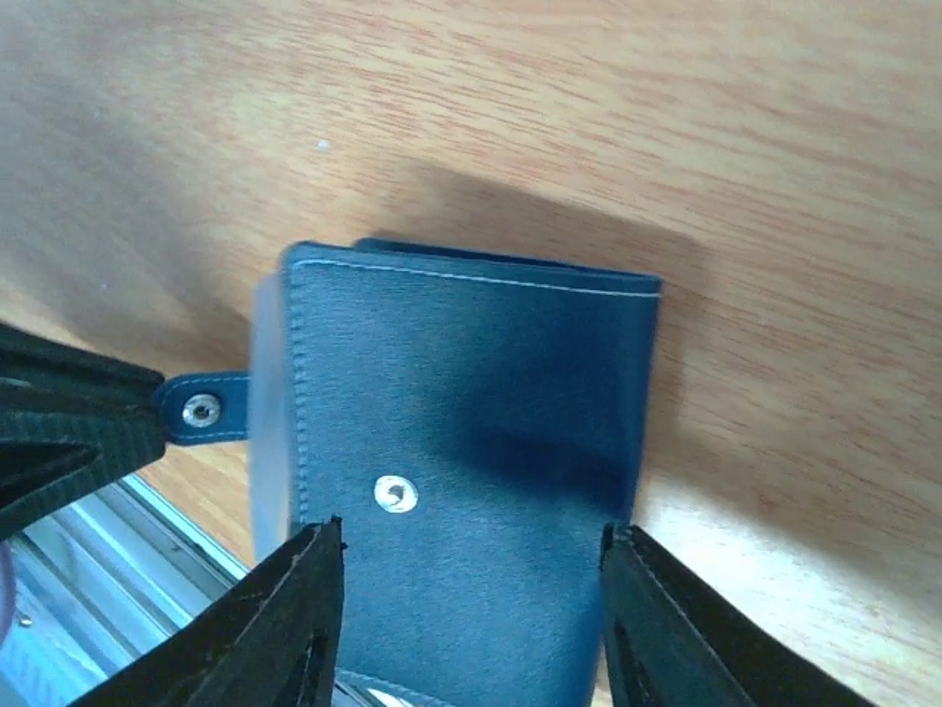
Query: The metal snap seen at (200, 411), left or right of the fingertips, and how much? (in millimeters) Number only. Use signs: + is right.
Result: -76
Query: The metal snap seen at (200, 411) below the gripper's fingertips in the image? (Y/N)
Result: N
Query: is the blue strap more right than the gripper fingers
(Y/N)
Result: N
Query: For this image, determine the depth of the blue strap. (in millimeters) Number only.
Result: 163
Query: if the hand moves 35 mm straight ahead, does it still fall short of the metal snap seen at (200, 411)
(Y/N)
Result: Y
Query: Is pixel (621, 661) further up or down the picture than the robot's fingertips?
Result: down
